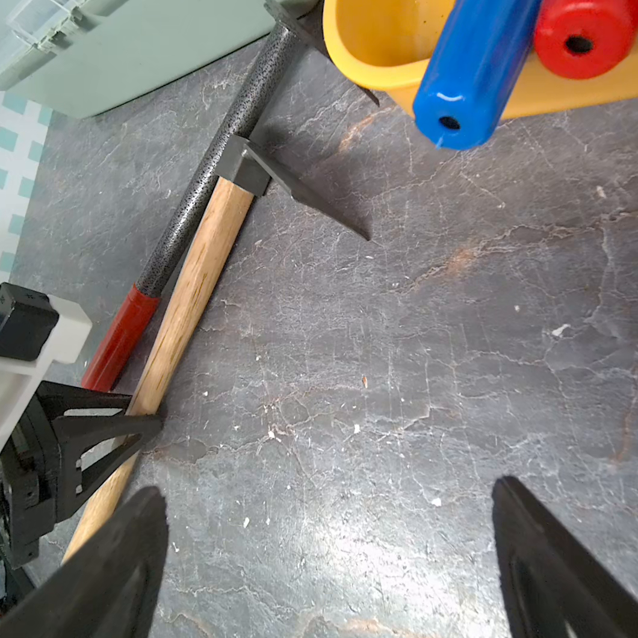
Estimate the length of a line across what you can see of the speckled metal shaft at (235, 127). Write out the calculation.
Actual size ≈ 22.6 cm
Opposite edges: (140, 293), (291, 31)
Apparent size = √((291 - 140)² + (293 - 31)²) = 302 px
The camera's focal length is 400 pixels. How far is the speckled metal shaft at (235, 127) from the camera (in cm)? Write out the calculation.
Distance from the camera = focal length · actual size / apparent size = 400 · 22.6 / 302 = 29.9 cm
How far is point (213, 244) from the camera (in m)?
0.303
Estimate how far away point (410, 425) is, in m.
0.211
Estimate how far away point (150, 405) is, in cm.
32.3
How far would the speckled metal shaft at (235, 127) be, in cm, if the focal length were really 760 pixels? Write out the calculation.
Distance from the camera = focal length · actual size / apparent size = 760 · 22.6 / 302 = 56.9 cm
